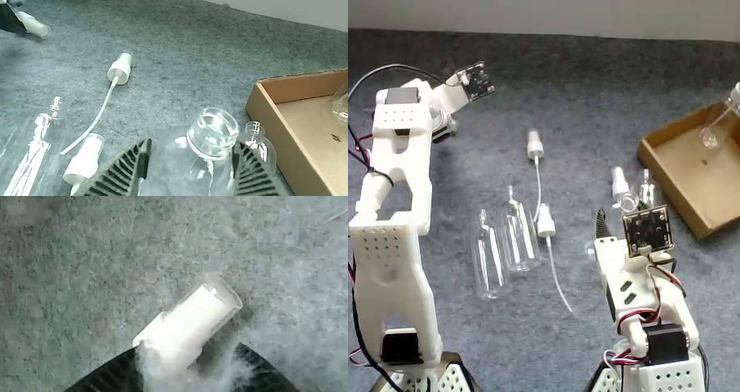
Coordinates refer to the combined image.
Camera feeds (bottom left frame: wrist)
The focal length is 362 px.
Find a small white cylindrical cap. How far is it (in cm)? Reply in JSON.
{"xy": [189, 325], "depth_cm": 13.2}
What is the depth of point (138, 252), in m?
0.155
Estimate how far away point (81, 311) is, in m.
0.175
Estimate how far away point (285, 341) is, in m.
0.134
